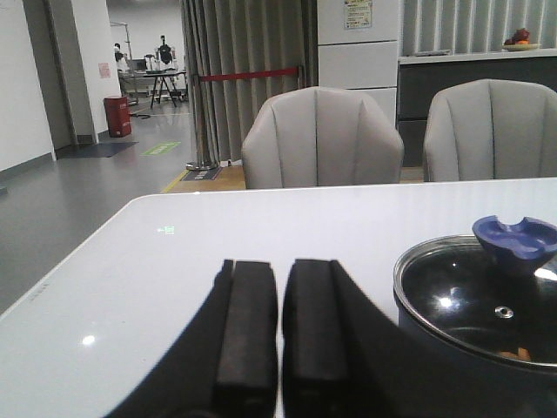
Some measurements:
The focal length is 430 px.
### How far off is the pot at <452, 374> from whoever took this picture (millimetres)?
68 millimetres

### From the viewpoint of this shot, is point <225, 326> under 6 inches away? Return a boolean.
true

